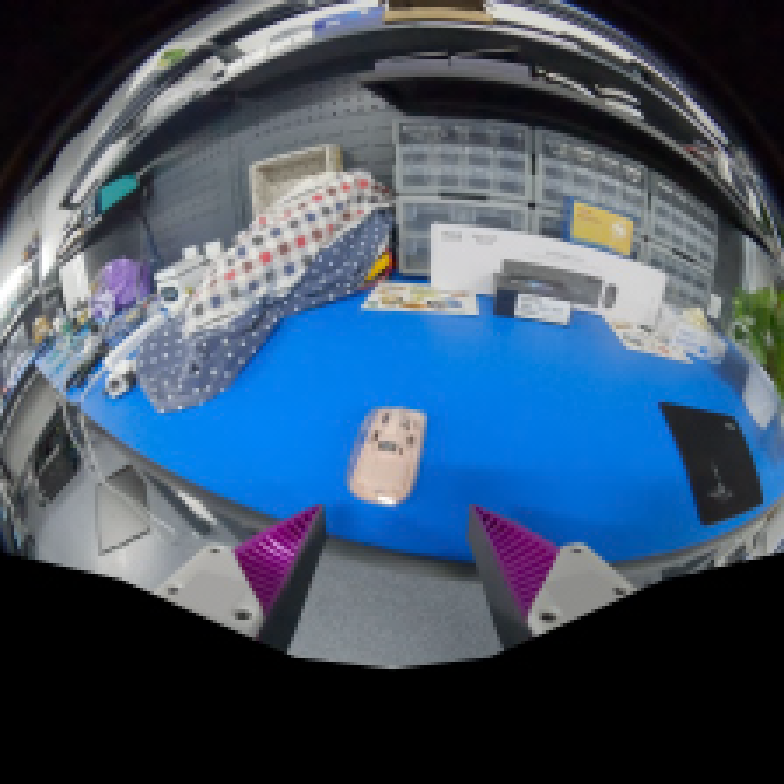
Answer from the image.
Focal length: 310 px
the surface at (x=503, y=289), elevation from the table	2.0 inches
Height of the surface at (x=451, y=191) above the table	8.4 inches
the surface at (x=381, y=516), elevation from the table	0.0 inches
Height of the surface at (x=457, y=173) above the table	10.1 inches
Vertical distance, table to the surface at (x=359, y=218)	6.1 inches
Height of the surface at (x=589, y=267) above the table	3.9 inches
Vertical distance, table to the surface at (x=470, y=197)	7.9 inches
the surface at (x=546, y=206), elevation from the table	8.1 inches
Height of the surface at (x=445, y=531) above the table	0.0 inches
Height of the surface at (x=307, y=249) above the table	4.6 inches
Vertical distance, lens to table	8.6 inches
